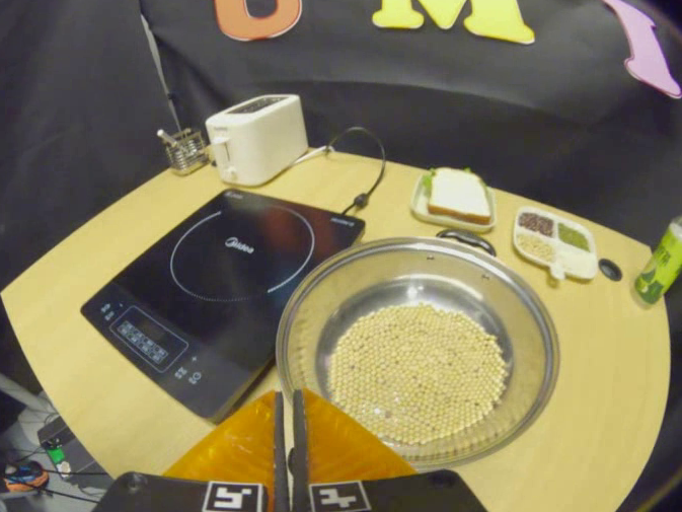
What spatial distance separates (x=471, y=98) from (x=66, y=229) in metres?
1.25

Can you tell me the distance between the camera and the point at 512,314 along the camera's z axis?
0.33 metres

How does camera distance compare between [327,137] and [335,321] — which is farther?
[327,137]

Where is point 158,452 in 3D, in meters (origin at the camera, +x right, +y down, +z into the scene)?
(-0.170, 0.223, 0.227)

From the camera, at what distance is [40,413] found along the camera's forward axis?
56.9cm

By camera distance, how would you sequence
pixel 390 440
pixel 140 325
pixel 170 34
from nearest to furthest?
pixel 390 440 < pixel 140 325 < pixel 170 34

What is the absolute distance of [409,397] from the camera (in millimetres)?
287

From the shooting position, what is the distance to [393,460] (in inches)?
3.25

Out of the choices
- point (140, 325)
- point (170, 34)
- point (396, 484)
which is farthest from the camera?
point (170, 34)

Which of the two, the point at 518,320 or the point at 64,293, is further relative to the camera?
the point at 64,293

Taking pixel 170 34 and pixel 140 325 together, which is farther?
pixel 170 34

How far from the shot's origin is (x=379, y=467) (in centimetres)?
7.9

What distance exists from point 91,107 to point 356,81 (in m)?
0.74

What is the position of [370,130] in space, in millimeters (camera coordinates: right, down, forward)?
(85, -359, 769)

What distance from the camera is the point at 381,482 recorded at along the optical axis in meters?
0.07

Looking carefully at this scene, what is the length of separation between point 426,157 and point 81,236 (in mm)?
806

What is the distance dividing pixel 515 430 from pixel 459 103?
69.7 centimetres

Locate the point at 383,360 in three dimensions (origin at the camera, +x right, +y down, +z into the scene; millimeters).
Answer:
(47, 122, 321)

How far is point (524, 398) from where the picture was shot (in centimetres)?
25.1

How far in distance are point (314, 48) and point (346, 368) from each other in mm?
787

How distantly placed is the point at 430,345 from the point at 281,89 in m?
0.80

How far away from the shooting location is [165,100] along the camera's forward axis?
85.9 centimetres

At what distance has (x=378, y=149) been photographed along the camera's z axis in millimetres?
788
